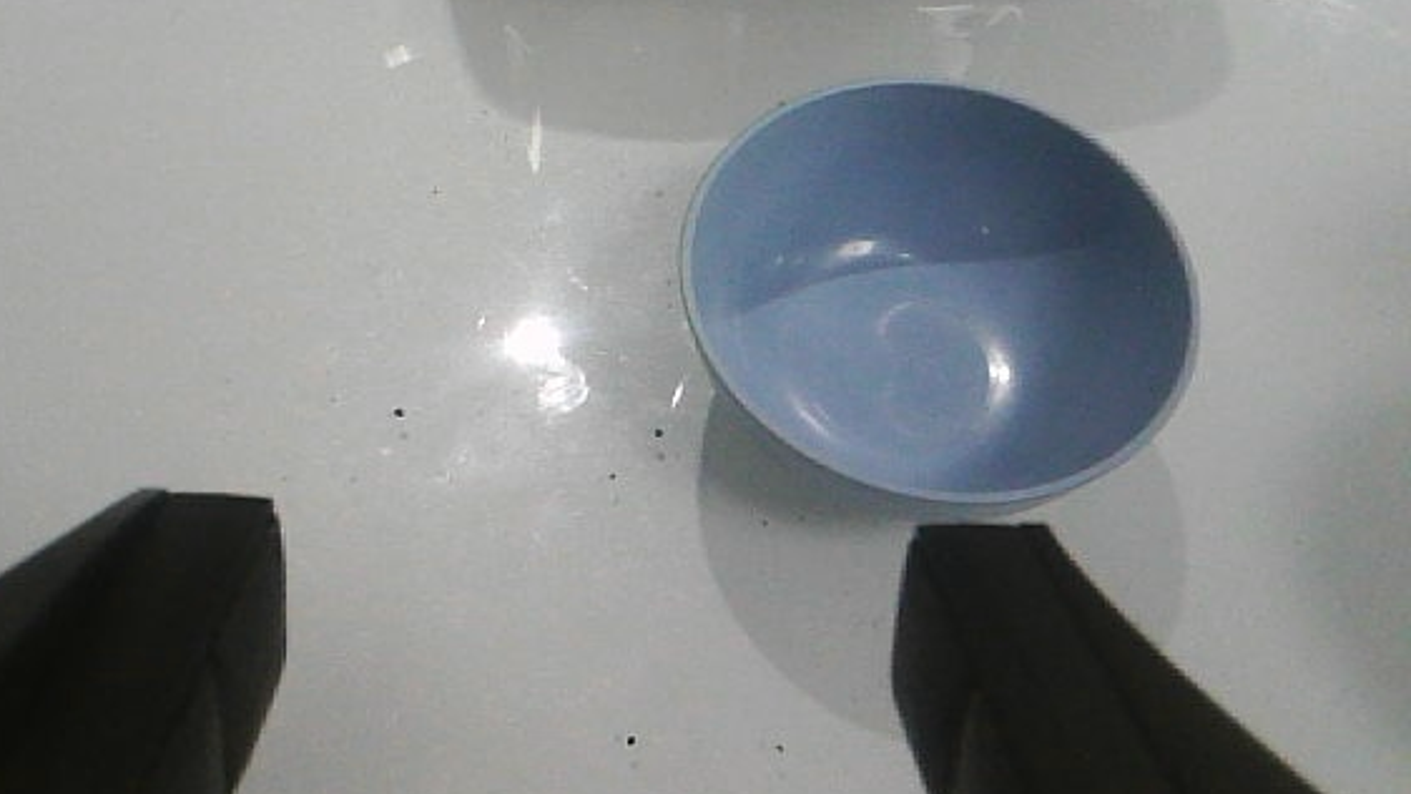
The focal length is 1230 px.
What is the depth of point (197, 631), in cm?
9.2
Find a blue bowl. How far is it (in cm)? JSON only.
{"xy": [940, 290], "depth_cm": 38.2}
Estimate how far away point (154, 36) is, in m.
0.450
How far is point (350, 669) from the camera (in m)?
0.327
